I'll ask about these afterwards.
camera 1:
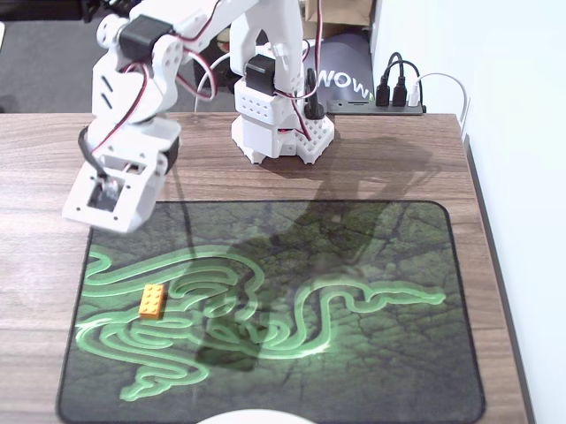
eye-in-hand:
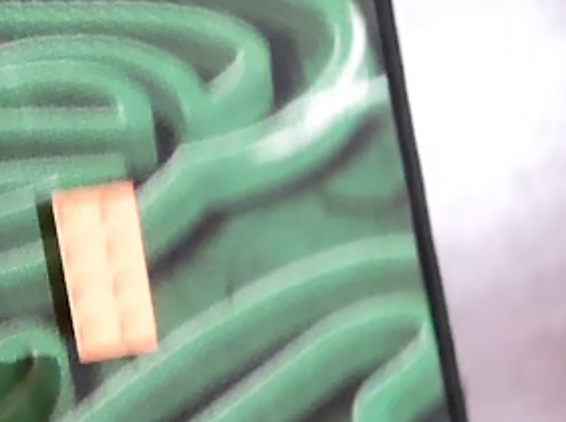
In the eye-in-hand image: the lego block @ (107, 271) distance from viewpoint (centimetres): 14.5
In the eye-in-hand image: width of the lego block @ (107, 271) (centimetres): 1.6
